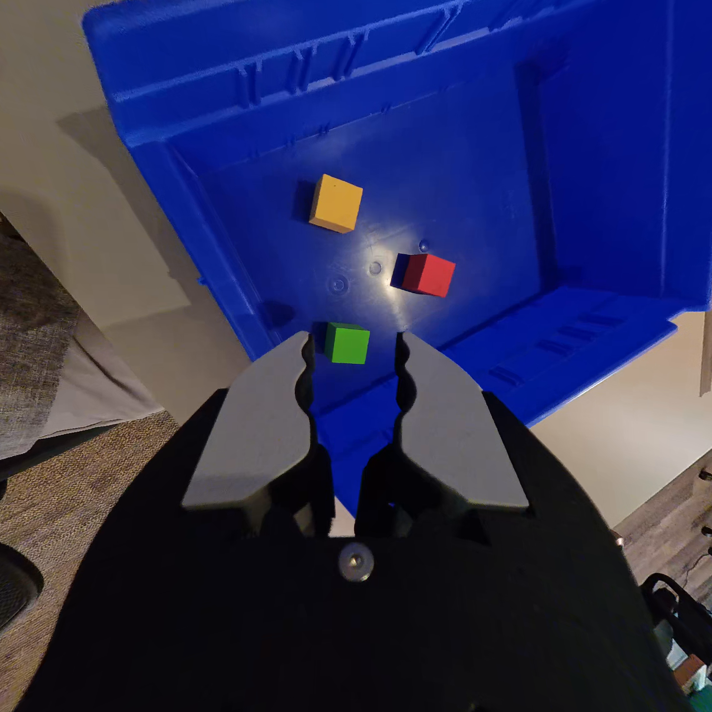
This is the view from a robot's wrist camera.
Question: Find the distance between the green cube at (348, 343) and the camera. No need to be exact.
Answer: 21 cm.

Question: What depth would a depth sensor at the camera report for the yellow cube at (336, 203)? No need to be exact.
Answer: 18 cm.

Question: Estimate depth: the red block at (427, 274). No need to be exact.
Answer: 21 cm.

